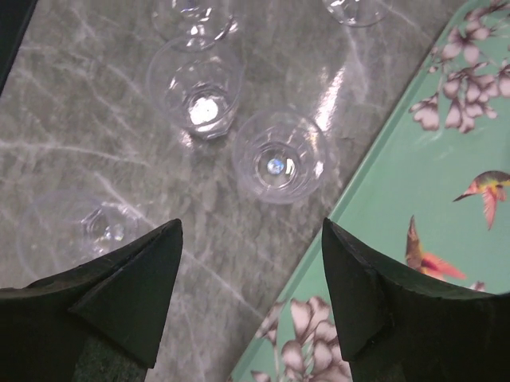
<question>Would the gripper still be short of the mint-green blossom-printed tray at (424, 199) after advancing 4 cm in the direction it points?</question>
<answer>yep</answer>
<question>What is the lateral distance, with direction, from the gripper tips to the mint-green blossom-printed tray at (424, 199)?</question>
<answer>14.6 cm to the right</answer>
